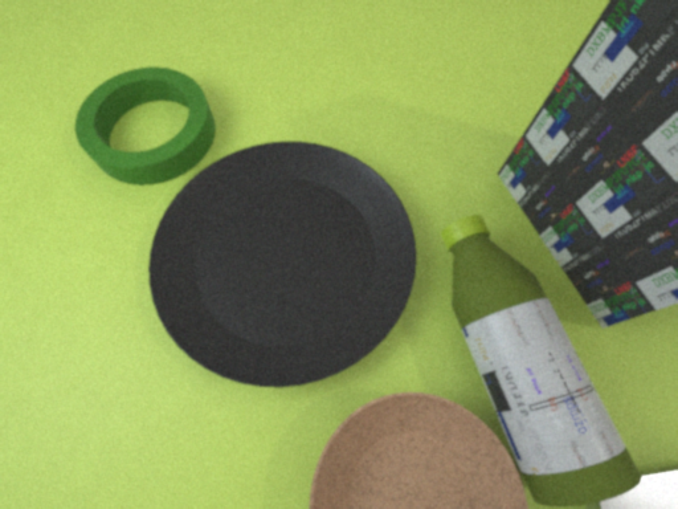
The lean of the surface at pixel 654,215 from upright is 0°.
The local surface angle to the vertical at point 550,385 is 77°.
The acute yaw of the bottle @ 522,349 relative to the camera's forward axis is 17°.
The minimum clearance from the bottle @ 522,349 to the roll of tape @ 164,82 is 0.20 m.
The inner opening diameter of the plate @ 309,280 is 0.19 m.
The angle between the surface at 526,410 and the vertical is 42°.
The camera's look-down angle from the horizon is 67°.
